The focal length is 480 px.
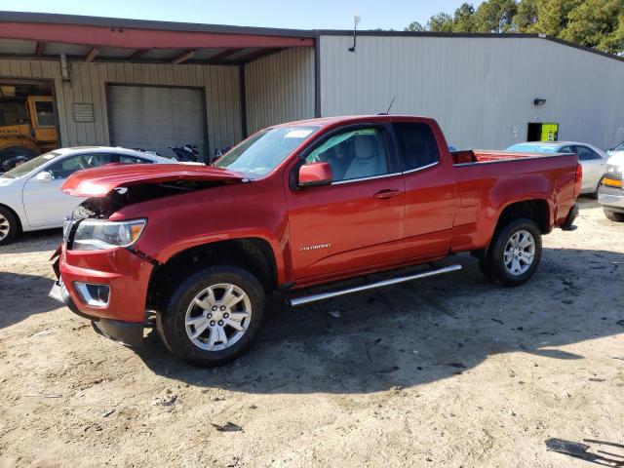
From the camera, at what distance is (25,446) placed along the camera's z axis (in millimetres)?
2904

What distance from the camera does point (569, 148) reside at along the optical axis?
37.7 ft

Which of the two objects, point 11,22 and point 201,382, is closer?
point 201,382

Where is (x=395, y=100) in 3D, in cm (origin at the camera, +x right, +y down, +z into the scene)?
(237, -378, 1359)

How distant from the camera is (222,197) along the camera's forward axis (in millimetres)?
3736

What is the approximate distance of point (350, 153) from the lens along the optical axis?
4.44 meters

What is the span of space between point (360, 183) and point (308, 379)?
1.77 meters

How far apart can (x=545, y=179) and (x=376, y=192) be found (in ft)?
8.07

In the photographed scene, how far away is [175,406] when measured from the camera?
10.9 ft

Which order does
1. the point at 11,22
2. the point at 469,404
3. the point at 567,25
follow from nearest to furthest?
the point at 469,404 → the point at 11,22 → the point at 567,25

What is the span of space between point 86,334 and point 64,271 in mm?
1068

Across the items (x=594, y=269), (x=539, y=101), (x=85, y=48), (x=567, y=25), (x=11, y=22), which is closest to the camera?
(x=594, y=269)

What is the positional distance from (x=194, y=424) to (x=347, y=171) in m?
2.46

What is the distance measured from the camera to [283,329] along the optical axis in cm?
457

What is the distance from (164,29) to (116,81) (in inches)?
218

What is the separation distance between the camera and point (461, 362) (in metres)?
3.87

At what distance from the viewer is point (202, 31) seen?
1095 cm

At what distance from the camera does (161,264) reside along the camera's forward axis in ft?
11.5

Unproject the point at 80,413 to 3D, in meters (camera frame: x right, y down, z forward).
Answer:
(-1.57, 1.22, 3.24)

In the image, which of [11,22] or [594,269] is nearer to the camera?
[594,269]

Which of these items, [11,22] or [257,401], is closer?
[257,401]

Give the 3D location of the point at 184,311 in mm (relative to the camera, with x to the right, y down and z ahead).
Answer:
(-958, 584, 3604)

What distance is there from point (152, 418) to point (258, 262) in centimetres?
144
